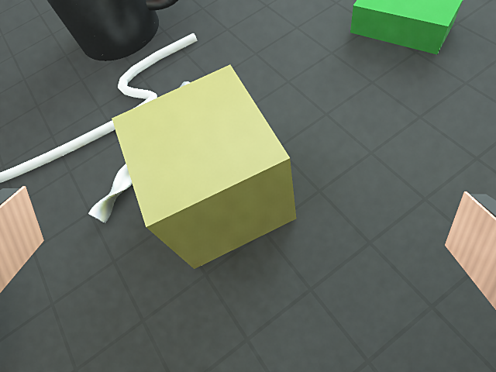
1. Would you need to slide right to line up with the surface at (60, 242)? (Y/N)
N
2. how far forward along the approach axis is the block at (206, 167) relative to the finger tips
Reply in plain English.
The block at (206, 167): 4.9 centimeters.
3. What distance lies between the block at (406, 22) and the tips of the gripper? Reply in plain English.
Something like 19.4 centimeters.
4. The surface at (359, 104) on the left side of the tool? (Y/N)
N
